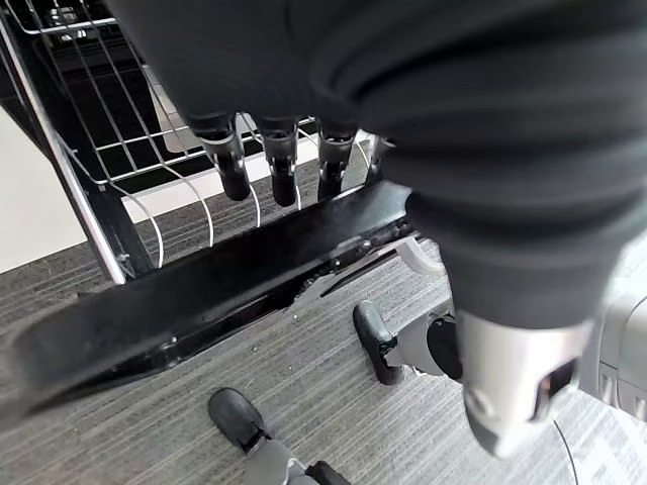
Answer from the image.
The point at 267,140 or the point at 28,257, farther from camera? The point at 28,257.
How much farther away does the point at 436,331 sit than the point at 607,336? 0.197 m.
I wonder if the point at 118,466 is further away from the camera than the point at 326,191. Yes or no? Yes.
Depth to the point at 243,399, please. 0.622 m.
Measure the point at 326,191 to the point at 28,257, straight line. 0.649 m.
